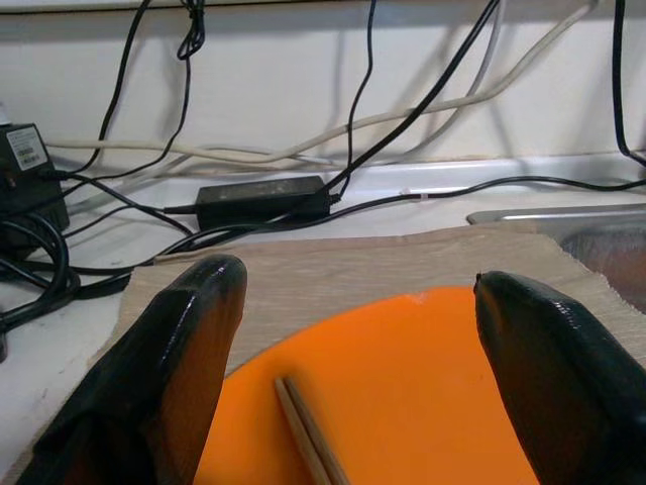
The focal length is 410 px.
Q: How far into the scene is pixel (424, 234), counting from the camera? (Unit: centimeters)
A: Around 36.3 cm
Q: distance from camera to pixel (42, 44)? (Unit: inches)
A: Around 15.3 in
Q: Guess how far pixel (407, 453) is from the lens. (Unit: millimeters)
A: Around 168 mm
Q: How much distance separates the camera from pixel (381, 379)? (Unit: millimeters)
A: Around 204 mm
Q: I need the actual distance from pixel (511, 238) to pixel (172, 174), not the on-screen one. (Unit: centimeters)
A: Around 34.6 cm
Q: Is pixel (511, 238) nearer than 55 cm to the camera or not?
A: Yes
